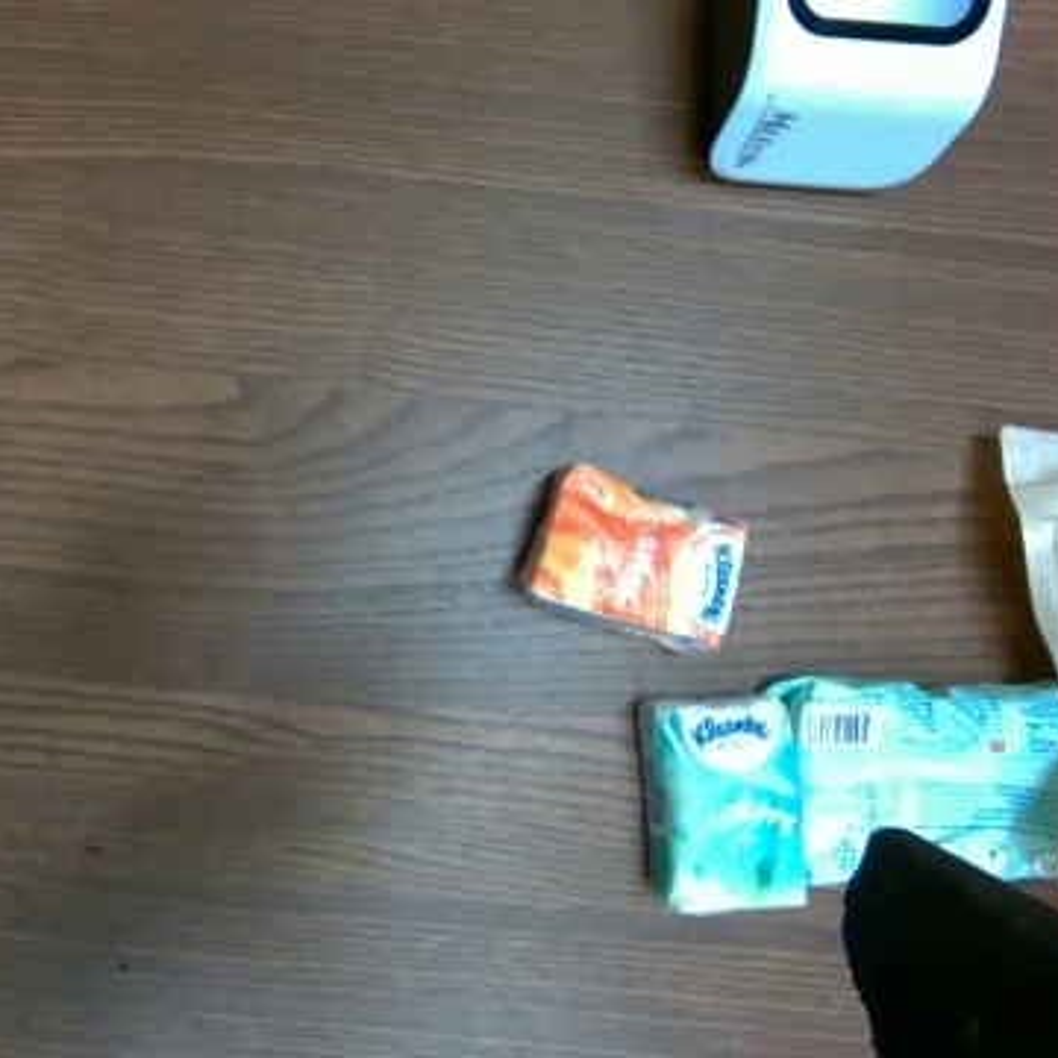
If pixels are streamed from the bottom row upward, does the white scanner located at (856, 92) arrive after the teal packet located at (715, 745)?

yes

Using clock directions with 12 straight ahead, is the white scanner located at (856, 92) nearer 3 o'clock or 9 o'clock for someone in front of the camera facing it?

9 o'clock

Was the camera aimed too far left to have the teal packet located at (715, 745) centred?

yes

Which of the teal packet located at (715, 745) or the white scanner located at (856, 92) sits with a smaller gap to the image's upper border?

the white scanner

